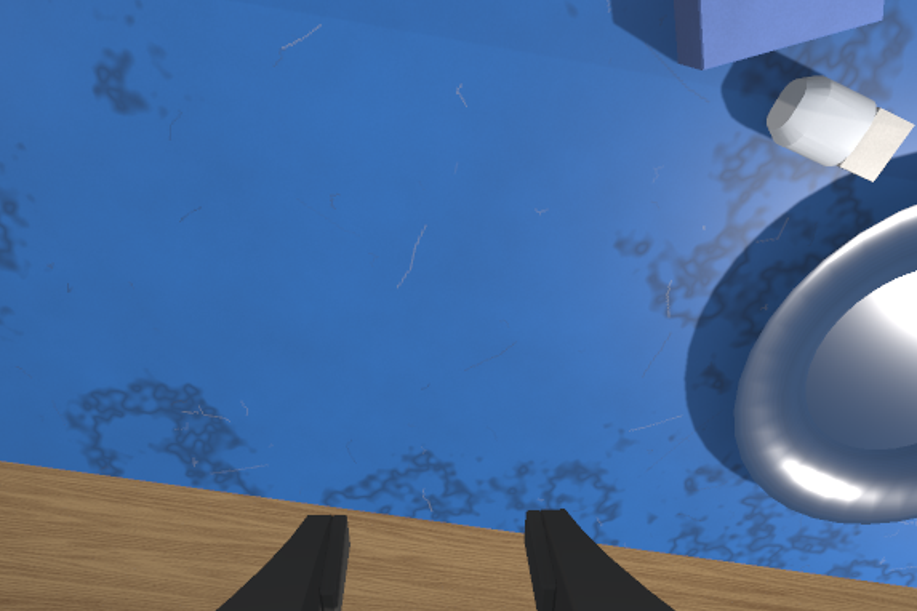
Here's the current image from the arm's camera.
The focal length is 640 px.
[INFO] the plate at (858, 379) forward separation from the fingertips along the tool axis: 146 mm
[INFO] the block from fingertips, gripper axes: 98 mm right, then 77 mm up, then 126 mm forward
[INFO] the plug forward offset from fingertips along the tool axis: 129 mm
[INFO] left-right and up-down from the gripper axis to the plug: 130 mm right, then 43 mm up
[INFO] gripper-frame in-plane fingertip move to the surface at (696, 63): 82 mm right, then 62 mm up
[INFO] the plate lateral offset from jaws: 180 mm right
